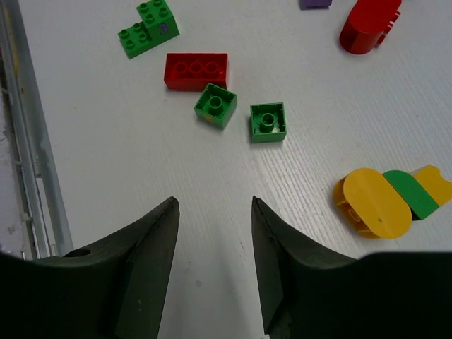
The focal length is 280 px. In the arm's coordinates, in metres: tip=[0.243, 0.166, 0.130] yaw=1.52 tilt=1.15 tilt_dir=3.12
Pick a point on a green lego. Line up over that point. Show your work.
Green lego: pixel (215, 106)
Where the gripper would land: (226, 223)
Error right in the image ≈ -0.012 m
Error up in the image ≈ 0.118 m
Image right, in the arm's axes = (cos(yaw), sin(yaw)) = (cos(1.52), sin(1.52)) = (0.051, 0.999)
Image up, in the arm's axes = (-sin(yaw), cos(yaw)) = (-0.999, 0.051)
Move = error right * image right + error up * image up = -0.012 * (0.051, 0.999) + 0.118 * (-0.999, 0.051) = (-0.118, -0.006) m
Goal = tip + move = (0.243, 0.166) + (-0.118, -0.006) = (0.125, 0.160) m
Length of the move = sqrt((-0.118)^2 + (-0.006)^2) = 0.118 m
Already lined up (within 0.02 m)? 0.118 >= 0.02, so no
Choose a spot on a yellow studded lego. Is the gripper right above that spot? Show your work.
Yellow studded lego: pixel (438, 187)
Where the gripper would land: (226, 223)
Error right in the image ≈ 0.178 m
Error up in the image ≈ 0.028 m
Image right, in the arm's axes = (cos(yaw), sin(yaw)) = (cos(1.52), sin(1.52)) = (0.051, 0.999)
Image up, in the arm's axes = (-sin(yaw), cos(yaw)) = (-0.999, 0.051)
Move = error right * image right + error up * image up = 0.178 * (0.051, 0.999) + 0.028 * (-0.999, 0.051) = (-0.019, 0.179) m
Goal = tip + move = (0.243, 0.166) + (-0.019, 0.179) = (0.224, 0.345) m
Length of the move = sqrt((-0.019)^2 + 0.179^2) = 0.180 m
Lined up (within 0.02 m)? 0.180 >= 0.02, so no
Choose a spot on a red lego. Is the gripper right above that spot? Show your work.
Red lego: pixel (188, 70)
Where the gripper would land: (226, 223)
Error right in the image ≈ -0.040 m
Error up in the image ≈ 0.153 m
Image right, in the arm's axes = (cos(yaw), sin(yaw)) = (cos(1.52), sin(1.52)) = (0.051, 0.999)
Image up, in the arm's axes = (-sin(yaw), cos(yaw)) = (-0.999, 0.051)
Move = error right * image right + error up * image up = -0.040 * (0.051, 0.999) + 0.153 * (-0.999, 0.051) = (-0.155, -0.032) m
Goal = tip + move = (0.243, 0.166) + (-0.155, -0.032) = (0.088, 0.134) m
Length of the move = sqrt((-0.155)^2 + (-0.032)^2) = 0.158 m
Lined up (within 0.02 m)? 0.158 >= 0.02, so no
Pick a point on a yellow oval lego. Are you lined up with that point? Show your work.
Yellow oval lego: pixel (376, 204)
Where the gripper would land: (226, 223)
Error right in the image ≈ 0.125 m
Error up in the image ≈ 0.013 m
Image right, in the arm's axes = (cos(yaw), sin(yaw)) = (cos(1.52), sin(1.52)) = (0.051, 0.999)
Image up, in the arm's axes = (-sin(yaw), cos(yaw)) = (-0.999, 0.051)
Move = error right * image right + error up * image up = 0.125 * (0.051, 0.999) + 0.013 * (-0.999, 0.051) = (-0.007, 0.126) m
Goal = tip + move = (0.243, 0.166) + (-0.007, 0.126) = (0.236, 0.292) m
Length of the move = sqrt((-0.007)^2 + 0.126^2) = 0.126 m
Lined up (within 0.02 m)? 0.126 >= 0.02, so no
